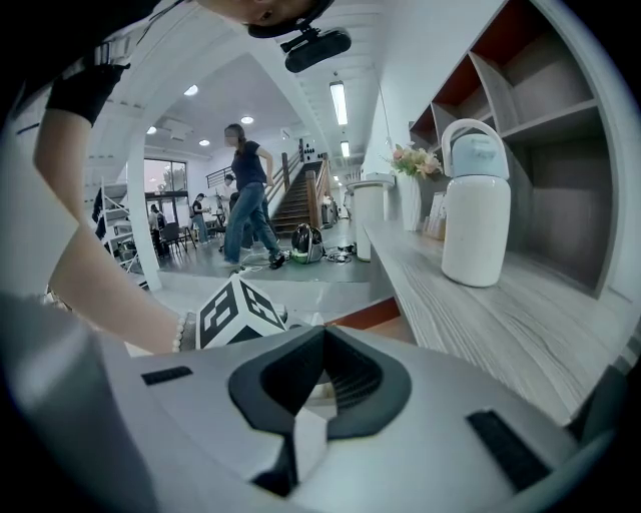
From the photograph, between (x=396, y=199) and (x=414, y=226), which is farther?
(x=396, y=199)

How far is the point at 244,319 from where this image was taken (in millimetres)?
100

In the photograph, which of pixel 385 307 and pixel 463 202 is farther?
pixel 385 307

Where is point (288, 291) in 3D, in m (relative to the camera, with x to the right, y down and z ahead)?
(-0.271, 0.298, 1.086)

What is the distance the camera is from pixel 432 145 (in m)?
0.662

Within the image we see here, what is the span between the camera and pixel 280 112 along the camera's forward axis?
2807 millimetres

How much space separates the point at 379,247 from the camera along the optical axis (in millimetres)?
346

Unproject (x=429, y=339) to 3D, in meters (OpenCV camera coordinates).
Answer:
(0.079, 0.067, 0.093)

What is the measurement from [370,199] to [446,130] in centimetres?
125.1

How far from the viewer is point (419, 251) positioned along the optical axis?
0.291 m

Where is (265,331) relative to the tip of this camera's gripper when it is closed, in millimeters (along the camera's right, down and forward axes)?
(-41, 11, 2)

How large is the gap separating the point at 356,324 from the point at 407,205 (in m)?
0.466

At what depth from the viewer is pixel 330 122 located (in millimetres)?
2866

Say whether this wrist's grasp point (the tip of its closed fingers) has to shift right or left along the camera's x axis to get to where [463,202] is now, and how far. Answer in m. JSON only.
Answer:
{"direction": "right", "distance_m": 0.165}

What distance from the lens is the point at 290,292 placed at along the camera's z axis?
42.02 inches

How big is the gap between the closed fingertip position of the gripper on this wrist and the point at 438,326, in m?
0.102

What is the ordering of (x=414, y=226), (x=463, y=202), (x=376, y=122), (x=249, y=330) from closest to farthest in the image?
(x=249, y=330), (x=463, y=202), (x=414, y=226), (x=376, y=122)

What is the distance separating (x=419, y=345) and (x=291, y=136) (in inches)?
197.77

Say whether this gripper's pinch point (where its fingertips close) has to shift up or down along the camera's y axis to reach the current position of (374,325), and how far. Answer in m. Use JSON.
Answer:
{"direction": "down", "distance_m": 0.116}

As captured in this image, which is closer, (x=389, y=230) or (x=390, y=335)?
(x=390, y=335)

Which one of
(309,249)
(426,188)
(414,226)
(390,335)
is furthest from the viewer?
(309,249)

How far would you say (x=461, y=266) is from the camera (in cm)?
15.1

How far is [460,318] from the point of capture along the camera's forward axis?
0.104m

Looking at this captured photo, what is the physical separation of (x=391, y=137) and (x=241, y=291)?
203.7cm

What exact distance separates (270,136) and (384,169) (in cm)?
349.1

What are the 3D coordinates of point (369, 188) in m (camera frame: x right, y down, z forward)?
(0.393, -0.560, 1.294)

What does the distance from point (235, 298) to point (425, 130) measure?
1089 mm
